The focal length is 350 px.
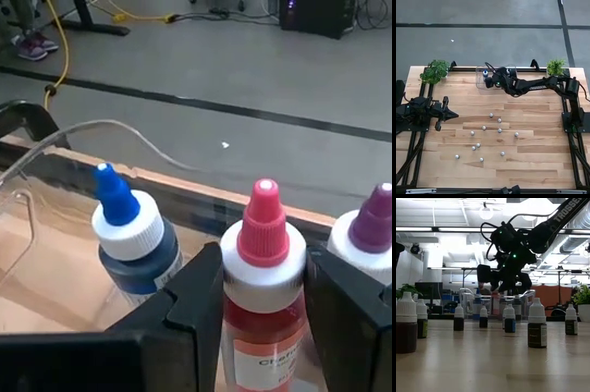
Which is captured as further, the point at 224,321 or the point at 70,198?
the point at 70,198

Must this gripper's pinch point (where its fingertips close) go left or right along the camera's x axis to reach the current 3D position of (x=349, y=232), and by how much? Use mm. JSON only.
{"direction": "right", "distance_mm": 33}

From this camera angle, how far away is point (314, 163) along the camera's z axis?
141.8cm

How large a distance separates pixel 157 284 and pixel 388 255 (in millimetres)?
98

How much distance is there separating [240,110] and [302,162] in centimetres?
48.5

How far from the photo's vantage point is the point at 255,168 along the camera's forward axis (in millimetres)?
1458

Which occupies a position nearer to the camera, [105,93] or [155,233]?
[155,233]

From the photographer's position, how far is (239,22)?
252.9 cm

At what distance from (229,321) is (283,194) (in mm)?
1273

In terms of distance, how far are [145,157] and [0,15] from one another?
1.793m

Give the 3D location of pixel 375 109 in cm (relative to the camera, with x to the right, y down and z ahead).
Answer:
(84.5, -40.9, 159.2)

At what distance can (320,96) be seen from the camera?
5.677ft

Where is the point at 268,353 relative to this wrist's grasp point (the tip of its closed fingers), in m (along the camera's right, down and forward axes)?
(0.002, 0.032, 0.007)

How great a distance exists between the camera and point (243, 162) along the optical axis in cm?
149.5

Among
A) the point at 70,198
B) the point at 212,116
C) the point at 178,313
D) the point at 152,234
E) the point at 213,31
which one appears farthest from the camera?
the point at 213,31

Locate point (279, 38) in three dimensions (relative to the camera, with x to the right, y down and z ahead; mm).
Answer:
(540, -1017, 2247)

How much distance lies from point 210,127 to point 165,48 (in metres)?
0.985

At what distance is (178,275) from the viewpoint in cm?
8.1

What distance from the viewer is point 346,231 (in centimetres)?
12.5

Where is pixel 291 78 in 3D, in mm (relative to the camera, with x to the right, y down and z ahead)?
(520, -637, 1888)

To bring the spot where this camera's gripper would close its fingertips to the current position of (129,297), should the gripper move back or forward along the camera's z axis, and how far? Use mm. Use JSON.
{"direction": "forward", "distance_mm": 65}

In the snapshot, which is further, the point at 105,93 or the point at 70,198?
the point at 105,93

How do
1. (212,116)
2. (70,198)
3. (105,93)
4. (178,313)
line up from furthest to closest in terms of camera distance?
1. (105,93)
2. (212,116)
3. (70,198)
4. (178,313)

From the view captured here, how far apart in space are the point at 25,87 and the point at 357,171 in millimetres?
1987

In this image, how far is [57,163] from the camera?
0.329m

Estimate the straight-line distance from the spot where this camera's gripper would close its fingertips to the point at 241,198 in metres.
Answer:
0.152

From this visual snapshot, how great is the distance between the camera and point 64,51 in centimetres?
257.7
